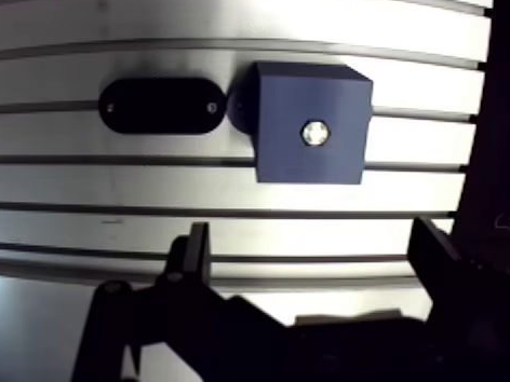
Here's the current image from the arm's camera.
Question: What's your best estimate of how long the black oval holder is?
(A) 10.4 cm (B) 19.6 cm
Answer: A

Question: Could you tell me the width of the black oval holder?
(A) 4.6 cm (B) 10.0 cm (C) 2.2 cm
Answer: A

Question: How far is the black oval holder from where the picture was taken?
(A) 31.7 cm (B) 18.9 cm
Answer: A

Question: What's the distance to the blue cube block from the camera position?
(A) 56.4 cm (B) 25.9 cm
Answer: B

Question: Tell me the distance from the camera to the slotted aluminium table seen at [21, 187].
(A) 60.2 cm (B) 36.2 cm
Answer: B

